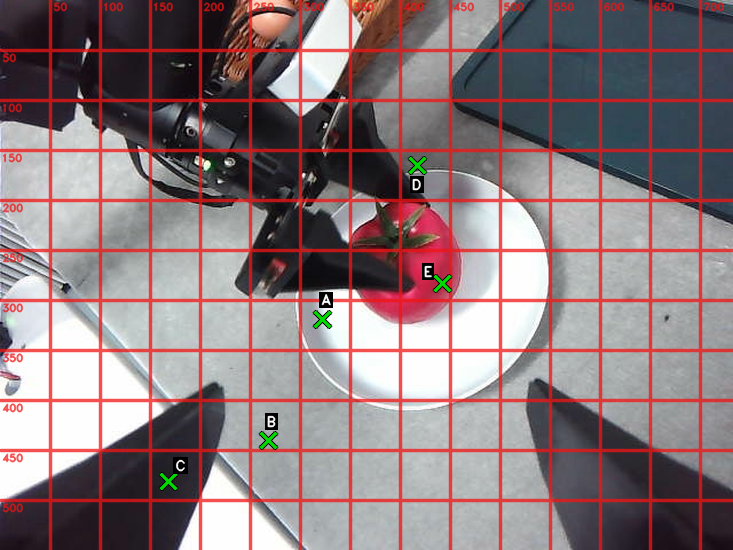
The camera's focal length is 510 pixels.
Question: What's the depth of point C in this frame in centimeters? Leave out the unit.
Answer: 9.6

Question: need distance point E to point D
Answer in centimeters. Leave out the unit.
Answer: 13.9

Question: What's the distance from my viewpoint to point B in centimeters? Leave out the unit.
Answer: 37.9

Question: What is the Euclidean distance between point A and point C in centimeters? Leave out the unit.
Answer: 30.1

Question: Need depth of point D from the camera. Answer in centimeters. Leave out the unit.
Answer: 43.4

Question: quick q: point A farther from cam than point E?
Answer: yes

